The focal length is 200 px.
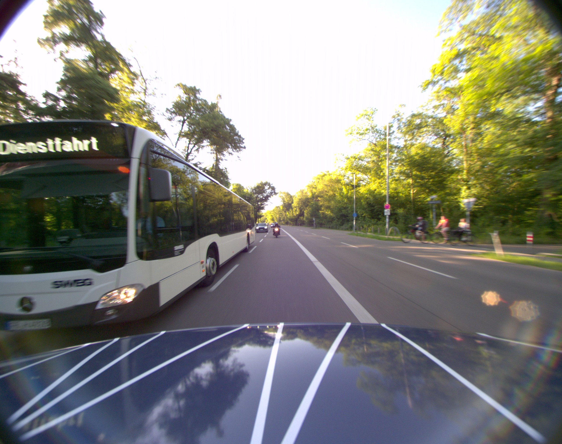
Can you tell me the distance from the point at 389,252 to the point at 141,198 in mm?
10109

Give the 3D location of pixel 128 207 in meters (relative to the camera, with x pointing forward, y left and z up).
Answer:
(2.54, 1.98, 0.22)

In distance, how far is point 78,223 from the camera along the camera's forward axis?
4.23 meters

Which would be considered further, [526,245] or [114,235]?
[526,245]

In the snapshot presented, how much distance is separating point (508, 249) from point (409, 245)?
16.9ft

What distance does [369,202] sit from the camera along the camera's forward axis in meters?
33.7

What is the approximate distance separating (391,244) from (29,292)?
48.1 feet

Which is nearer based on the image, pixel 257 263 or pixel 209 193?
pixel 209 193

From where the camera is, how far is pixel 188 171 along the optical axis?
4640mm

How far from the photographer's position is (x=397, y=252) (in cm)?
954

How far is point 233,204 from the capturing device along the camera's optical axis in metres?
7.99

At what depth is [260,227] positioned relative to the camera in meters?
32.6

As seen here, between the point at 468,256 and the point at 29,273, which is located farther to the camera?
the point at 468,256

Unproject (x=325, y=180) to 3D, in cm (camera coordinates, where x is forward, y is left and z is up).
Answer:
(5220, -1148, 1160)

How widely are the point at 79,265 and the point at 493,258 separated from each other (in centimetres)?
1133

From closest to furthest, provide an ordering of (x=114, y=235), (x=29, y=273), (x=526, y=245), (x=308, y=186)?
(x=29, y=273), (x=114, y=235), (x=526, y=245), (x=308, y=186)

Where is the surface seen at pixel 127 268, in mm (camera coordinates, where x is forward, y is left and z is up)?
(2479, 1947, -549)

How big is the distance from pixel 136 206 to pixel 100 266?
2.80 feet

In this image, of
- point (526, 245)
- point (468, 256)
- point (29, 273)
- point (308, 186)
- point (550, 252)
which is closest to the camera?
point (29, 273)

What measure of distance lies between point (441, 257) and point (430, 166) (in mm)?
15759

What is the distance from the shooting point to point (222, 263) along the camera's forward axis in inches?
234

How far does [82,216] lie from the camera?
13.8 feet

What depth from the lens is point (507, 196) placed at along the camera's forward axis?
17645 mm
